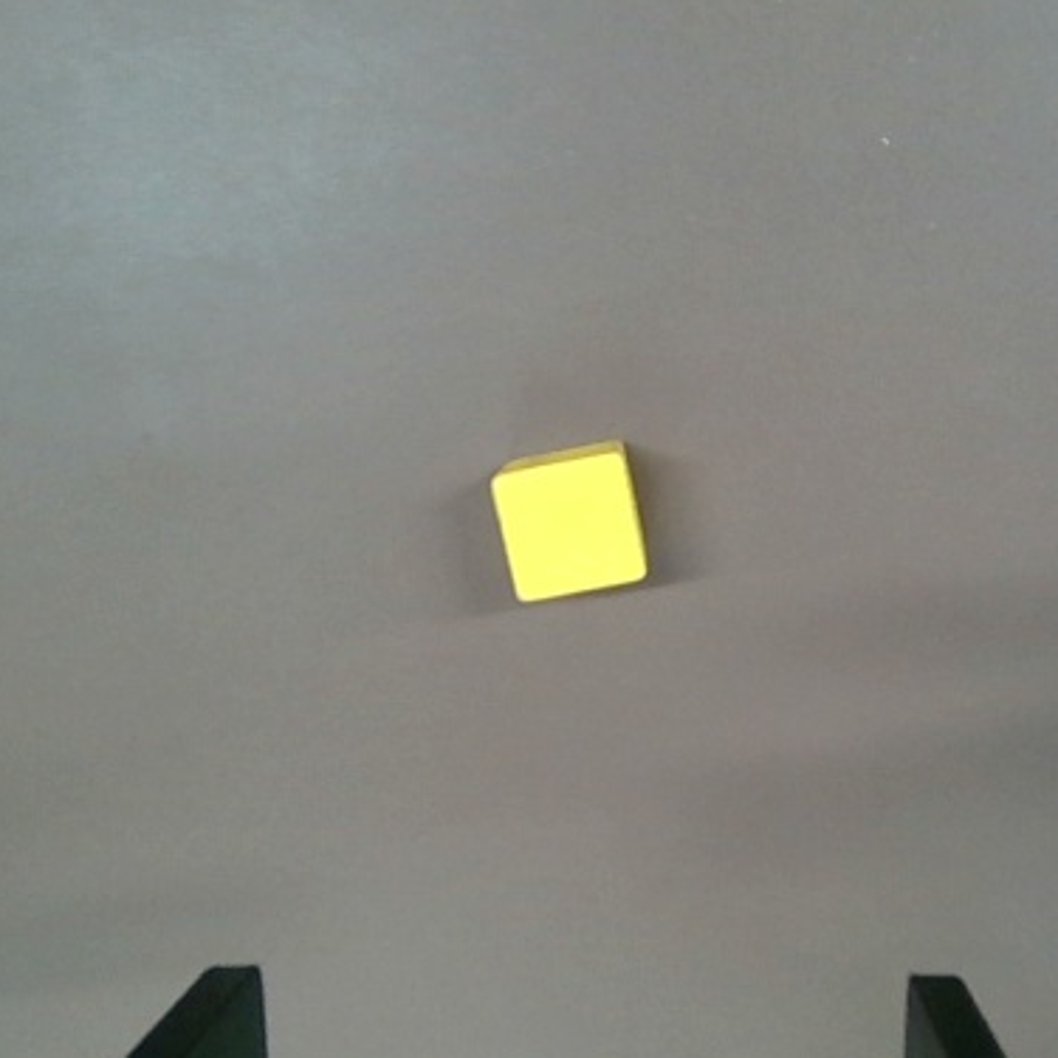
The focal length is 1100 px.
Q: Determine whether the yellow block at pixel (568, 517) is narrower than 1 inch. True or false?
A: False
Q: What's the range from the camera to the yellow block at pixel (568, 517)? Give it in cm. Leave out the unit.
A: 40.1
